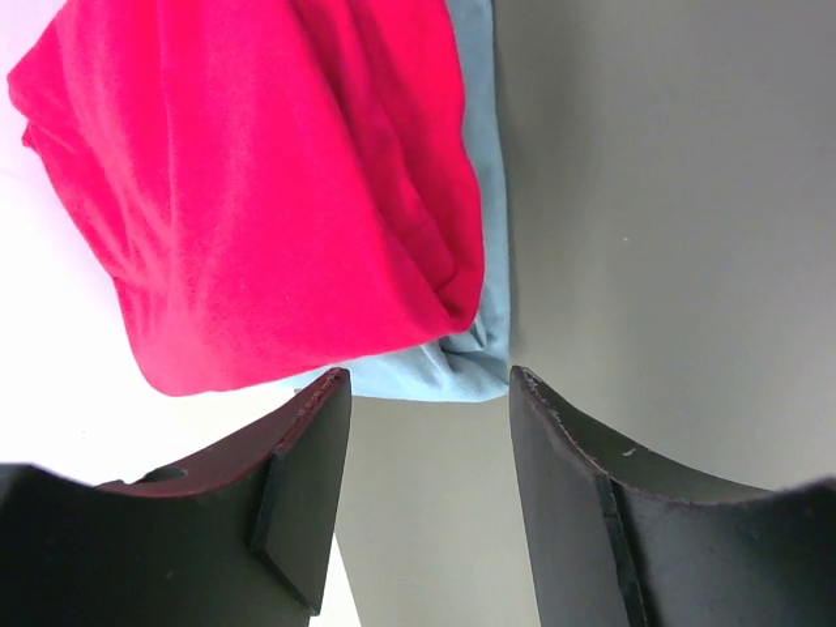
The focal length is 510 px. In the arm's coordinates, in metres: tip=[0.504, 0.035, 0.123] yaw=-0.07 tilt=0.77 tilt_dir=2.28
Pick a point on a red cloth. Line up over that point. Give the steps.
Red cloth: pixel (256, 162)
Where the gripper would land: (557, 294)
Offset right in the picture ≈ -0.077 m
Offset up in the picture ≈ 0.059 m
Picture right, in the arm's axes = (cos(yaw), sin(yaw)) = (cos(-0.07), sin(-0.07)) = (0.998, -0.070)
Picture up, in the arm's axes = (-sin(yaw), cos(yaw)) = (0.070, 0.998)
Move = offset right × picture right + offset up × picture up = -0.077 × (0.998, -0.070) + 0.059 × (0.070, 0.998) = (-0.073, 0.064) m
New position = tip + move = (0.504, 0.035) + (-0.073, 0.064) = (0.431, 0.099) m
Distance to move = √((-0.073)² + 0.064²) = 0.097 m
Already lined up (within 0.02 m)? 0.097 ≥ 0.02, so no
